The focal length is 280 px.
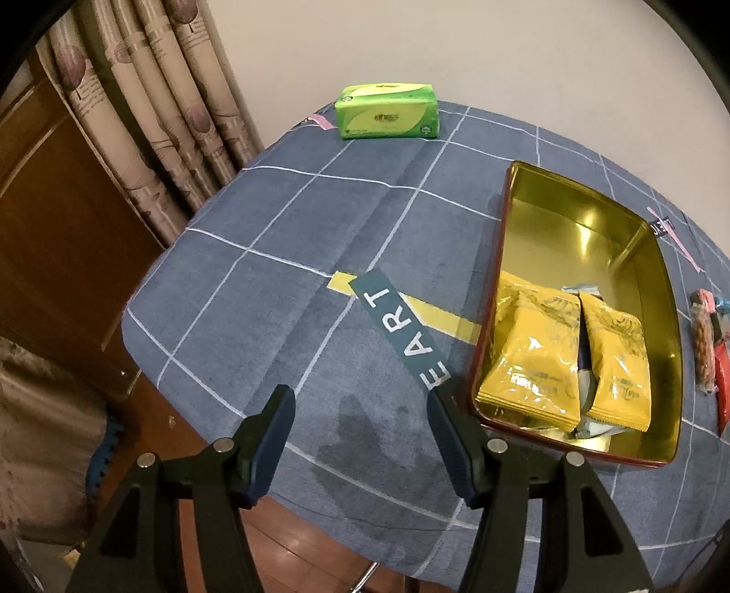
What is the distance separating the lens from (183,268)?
10.21 inches

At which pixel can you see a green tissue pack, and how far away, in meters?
(388, 117), 0.298 meters

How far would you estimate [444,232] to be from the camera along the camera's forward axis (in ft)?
0.762

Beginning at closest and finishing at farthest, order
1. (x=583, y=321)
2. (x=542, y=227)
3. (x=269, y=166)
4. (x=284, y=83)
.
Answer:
(x=583, y=321) < (x=542, y=227) < (x=269, y=166) < (x=284, y=83)

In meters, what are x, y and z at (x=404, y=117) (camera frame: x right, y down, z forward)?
(0.058, -0.255, 0.295)

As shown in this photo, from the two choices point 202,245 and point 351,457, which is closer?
point 351,457

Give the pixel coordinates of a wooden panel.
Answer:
(46, 228)

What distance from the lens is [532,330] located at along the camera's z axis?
0.452 ft

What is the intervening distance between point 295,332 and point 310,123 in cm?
38.0

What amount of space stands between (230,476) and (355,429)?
0.366ft

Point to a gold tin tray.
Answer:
(639, 237)

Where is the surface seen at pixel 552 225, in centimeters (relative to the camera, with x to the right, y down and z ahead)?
(19.4, -9.0, 22.4)

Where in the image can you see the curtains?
(137, 101)

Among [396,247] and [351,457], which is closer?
[351,457]

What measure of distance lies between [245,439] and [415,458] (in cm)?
11.5

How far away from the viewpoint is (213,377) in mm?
195

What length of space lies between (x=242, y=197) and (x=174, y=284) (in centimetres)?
13.6

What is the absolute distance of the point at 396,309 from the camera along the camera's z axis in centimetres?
20.2

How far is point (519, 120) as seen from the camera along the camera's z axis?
0.343 meters

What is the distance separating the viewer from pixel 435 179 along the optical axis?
0.269 metres

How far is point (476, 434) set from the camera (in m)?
0.077
